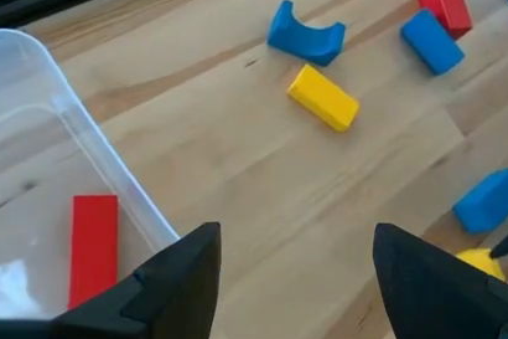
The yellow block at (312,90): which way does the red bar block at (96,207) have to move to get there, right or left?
right

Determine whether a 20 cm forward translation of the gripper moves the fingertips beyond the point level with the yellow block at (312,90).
No

